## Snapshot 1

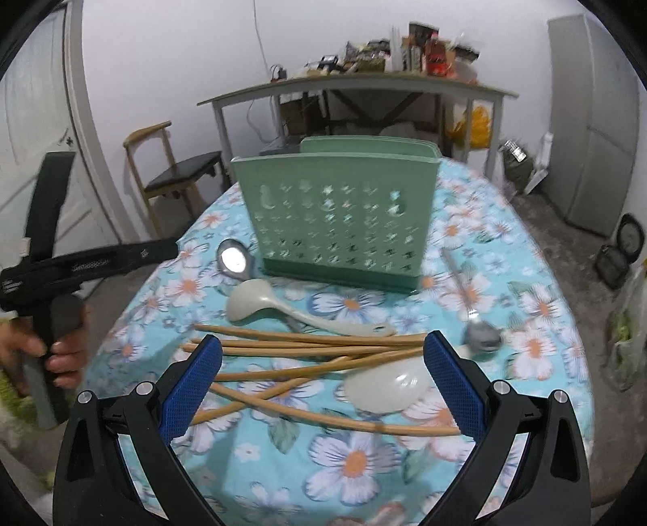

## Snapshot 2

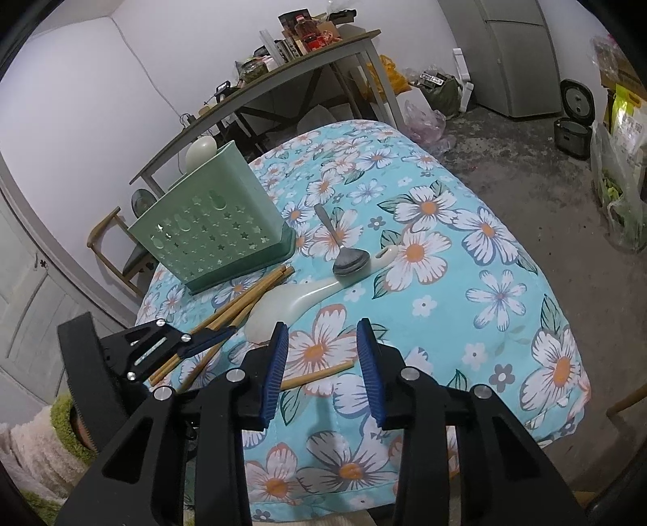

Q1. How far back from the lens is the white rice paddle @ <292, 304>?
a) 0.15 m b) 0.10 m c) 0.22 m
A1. c

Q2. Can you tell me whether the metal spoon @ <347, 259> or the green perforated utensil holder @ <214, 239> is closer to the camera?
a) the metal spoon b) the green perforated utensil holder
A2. a

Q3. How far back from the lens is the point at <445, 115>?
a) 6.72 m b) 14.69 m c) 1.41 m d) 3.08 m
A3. c

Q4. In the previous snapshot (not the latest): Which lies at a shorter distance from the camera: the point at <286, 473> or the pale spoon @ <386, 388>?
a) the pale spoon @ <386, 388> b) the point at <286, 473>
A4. b

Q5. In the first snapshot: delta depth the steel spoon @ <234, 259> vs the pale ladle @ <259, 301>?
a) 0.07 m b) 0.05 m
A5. a

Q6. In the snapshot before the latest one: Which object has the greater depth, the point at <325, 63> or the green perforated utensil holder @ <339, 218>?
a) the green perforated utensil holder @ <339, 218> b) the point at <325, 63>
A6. b

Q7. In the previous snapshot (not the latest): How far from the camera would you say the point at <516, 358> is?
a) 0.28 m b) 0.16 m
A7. b

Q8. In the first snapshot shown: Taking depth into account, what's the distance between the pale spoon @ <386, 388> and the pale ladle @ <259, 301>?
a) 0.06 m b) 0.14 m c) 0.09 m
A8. b

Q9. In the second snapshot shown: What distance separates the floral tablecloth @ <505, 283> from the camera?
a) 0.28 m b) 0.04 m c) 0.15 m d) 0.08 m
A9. c

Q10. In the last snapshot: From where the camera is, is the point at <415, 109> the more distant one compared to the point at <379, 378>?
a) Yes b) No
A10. a

